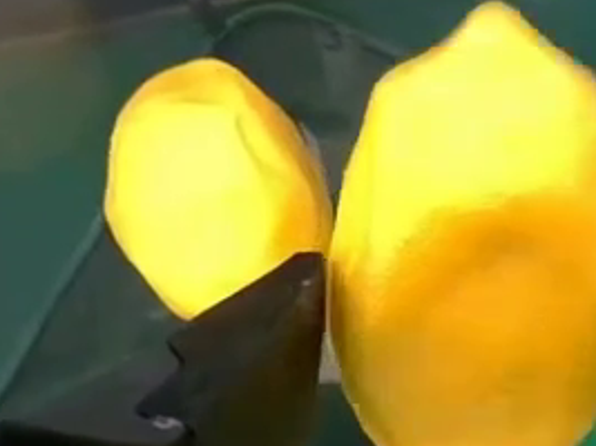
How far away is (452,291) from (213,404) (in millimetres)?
36

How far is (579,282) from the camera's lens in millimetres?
88

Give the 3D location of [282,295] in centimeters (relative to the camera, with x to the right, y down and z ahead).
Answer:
(-0.2, 0.9, 9.3)

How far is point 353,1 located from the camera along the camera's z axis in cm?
21.6

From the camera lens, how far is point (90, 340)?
207mm

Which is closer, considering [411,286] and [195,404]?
[195,404]

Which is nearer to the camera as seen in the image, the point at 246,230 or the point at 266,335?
the point at 266,335

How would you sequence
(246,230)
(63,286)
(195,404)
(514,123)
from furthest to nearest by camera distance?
(63,286)
(246,230)
(514,123)
(195,404)

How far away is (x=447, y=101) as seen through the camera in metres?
0.093

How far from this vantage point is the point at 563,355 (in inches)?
3.60

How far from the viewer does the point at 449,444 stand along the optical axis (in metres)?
0.100

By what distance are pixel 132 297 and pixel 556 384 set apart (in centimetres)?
13.9

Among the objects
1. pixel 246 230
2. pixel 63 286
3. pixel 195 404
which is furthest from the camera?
pixel 63 286

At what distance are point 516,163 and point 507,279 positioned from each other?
1.5 cm

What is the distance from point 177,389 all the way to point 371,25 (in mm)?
164

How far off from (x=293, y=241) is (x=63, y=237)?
0.100m

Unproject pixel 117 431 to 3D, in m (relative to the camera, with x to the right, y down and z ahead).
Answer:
(-0.014, 0.017, 0.062)

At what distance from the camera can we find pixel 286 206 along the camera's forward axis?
0.133 meters

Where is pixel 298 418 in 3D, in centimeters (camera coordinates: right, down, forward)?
(0.0, 2.6, 9.9)

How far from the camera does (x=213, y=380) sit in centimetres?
7.2

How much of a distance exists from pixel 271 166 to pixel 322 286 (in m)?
0.038

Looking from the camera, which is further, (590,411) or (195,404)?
(590,411)

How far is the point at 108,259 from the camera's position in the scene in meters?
0.211
